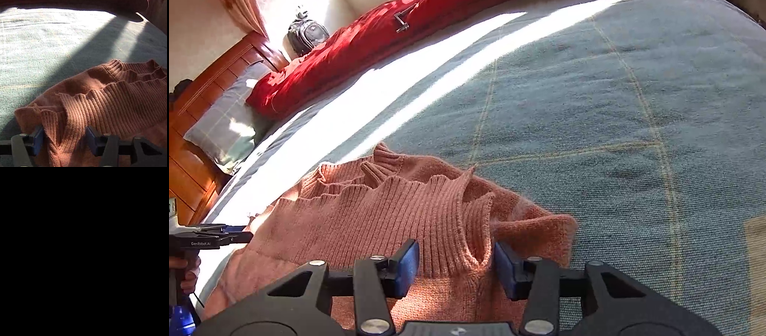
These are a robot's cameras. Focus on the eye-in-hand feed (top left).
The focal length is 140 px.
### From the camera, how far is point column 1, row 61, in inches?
9.4 in or so.

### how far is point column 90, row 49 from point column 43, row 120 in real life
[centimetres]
Somewhere around 23.4 cm.

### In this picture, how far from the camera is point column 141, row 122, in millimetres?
Around 190 mm.

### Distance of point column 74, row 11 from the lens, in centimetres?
Roughly 52.8 cm.

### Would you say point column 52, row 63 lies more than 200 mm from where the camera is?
yes

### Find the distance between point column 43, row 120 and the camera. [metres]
The depth is 0.148 m.

